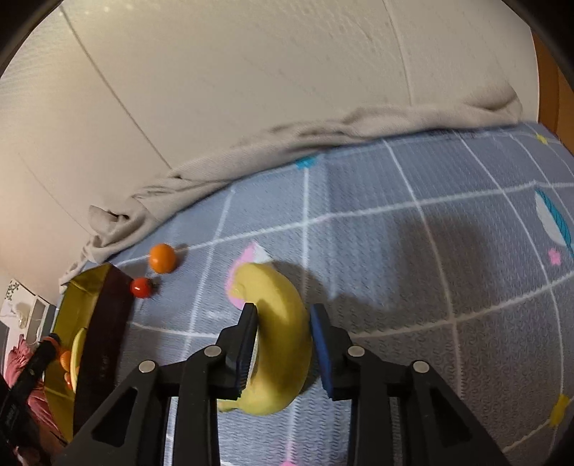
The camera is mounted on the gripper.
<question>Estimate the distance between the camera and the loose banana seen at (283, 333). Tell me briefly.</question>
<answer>10.4 centimetres from the camera.</answer>
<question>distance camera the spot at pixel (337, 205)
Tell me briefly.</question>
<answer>19.9 centimetres or so.</answer>
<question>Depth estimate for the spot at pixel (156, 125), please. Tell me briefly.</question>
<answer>I'd estimate 26.0 centimetres.</answer>
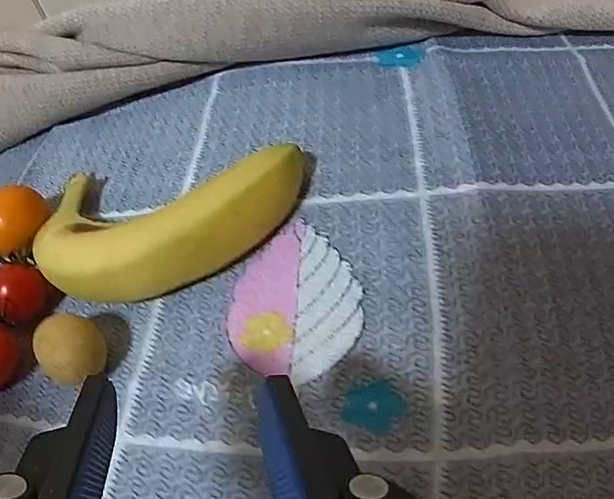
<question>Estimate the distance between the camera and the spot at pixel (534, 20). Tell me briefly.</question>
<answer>25.2 centimetres from the camera.</answer>
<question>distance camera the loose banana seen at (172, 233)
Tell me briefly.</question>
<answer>18.0 centimetres or so.</answer>
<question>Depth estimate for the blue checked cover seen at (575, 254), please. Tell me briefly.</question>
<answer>I'd estimate 17.9 centimetres.</answer>
